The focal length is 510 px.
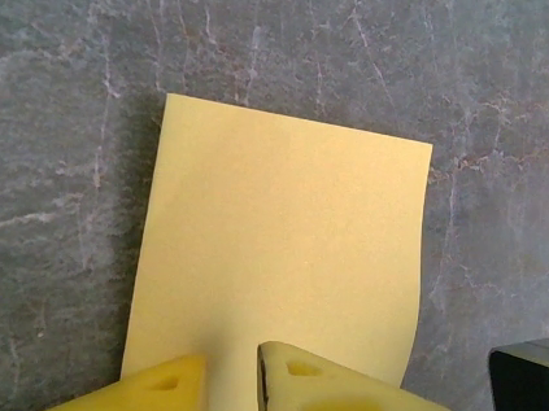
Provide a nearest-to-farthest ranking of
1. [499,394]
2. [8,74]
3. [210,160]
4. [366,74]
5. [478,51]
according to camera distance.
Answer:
1. [8,74]
2. [210,160]
3. [366,74]
4. [499,394]
5. [478,51]

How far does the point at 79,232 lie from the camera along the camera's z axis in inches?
2.93

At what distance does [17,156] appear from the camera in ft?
0.217

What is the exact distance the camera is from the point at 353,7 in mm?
117

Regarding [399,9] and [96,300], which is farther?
[399,9]

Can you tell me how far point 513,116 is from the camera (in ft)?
0.656

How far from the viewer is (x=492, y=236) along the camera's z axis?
0.199 metres

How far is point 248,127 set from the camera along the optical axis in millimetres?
97

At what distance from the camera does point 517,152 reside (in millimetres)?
207

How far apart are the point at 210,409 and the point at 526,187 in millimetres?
175

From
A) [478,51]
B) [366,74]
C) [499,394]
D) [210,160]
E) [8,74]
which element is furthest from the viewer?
[478,51]

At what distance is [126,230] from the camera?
80mm

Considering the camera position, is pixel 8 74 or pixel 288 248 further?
pixel 288 248

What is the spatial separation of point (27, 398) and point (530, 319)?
23.3cm

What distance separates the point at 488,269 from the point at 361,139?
0.339 feet

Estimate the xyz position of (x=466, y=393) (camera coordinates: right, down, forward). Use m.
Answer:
(0.071, 0.070, 0.199)

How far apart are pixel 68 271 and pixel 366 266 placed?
8.1cm

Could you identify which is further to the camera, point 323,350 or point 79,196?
point 323,350

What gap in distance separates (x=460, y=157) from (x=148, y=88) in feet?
0.392

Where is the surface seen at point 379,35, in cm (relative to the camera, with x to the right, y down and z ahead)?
(2.6, -4.2, 12.6)

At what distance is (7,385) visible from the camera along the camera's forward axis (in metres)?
0.069

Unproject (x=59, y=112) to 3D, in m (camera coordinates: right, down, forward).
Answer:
(-0.030, -0.013, 0.069)

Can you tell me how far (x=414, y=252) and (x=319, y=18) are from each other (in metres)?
0.075
